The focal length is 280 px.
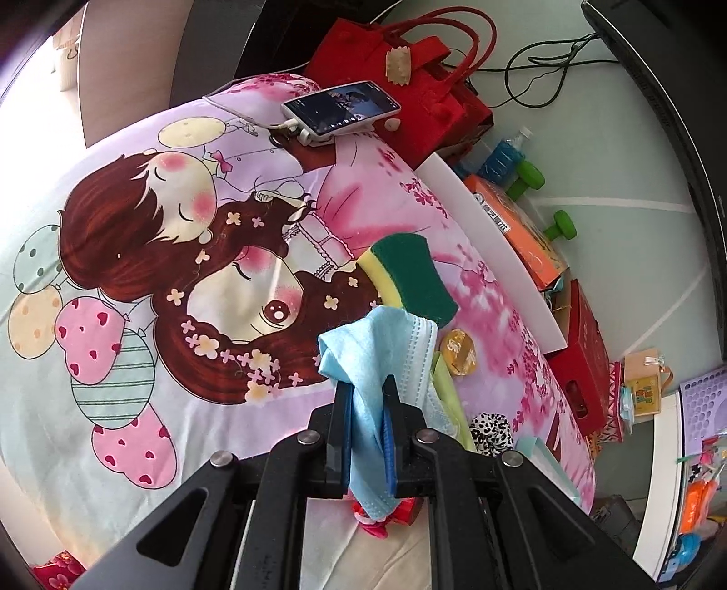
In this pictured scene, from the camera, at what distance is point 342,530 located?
0.561 ft

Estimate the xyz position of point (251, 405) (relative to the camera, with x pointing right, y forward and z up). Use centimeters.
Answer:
(-7.6, 17.4, -6.4)

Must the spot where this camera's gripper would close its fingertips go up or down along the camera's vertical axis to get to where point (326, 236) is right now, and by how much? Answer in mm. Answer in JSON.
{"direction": "up", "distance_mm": 105}

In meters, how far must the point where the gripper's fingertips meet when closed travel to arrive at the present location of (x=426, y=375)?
0.032

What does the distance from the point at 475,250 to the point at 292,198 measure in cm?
27.8

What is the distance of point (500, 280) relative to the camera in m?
0.416

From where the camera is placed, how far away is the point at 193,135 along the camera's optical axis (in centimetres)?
18.6

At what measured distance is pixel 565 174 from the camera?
46.7cm

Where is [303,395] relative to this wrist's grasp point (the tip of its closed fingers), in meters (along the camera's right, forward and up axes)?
(-0.043, 0.065, -0.026)

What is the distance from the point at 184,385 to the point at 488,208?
48.0 centimetres

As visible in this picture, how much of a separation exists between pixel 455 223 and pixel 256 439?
0.375 metres

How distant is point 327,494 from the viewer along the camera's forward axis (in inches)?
2.48

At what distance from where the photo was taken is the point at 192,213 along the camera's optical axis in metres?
0.183

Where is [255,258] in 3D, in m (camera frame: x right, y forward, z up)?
(-0.084, 0.207, 0.042)

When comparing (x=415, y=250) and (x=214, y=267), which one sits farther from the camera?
(x=415, y=250)

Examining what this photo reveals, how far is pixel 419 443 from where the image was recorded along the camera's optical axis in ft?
0.235

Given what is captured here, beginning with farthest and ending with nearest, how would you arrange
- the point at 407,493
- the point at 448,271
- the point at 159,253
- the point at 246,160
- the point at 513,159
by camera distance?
the point at 513,159, the point at 448,271, the point at 246,160, the point at 159,253, the point at 407,493

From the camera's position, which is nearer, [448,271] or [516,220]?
[448,271]

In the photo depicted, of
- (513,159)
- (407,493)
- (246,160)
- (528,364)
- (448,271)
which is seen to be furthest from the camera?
(513,159)

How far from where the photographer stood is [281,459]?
0.210 feet

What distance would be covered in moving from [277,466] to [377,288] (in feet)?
0.693

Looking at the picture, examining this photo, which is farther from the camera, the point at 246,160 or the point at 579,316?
the point at 579,316

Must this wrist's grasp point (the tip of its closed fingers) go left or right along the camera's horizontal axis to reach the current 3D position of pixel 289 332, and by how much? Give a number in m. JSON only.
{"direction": "left", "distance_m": 0.055}

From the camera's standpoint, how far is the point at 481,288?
358 mm

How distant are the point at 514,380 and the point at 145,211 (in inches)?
18.11

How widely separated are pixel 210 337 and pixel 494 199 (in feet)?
1.517

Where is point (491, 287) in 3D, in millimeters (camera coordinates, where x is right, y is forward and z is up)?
(191, 379, 37)
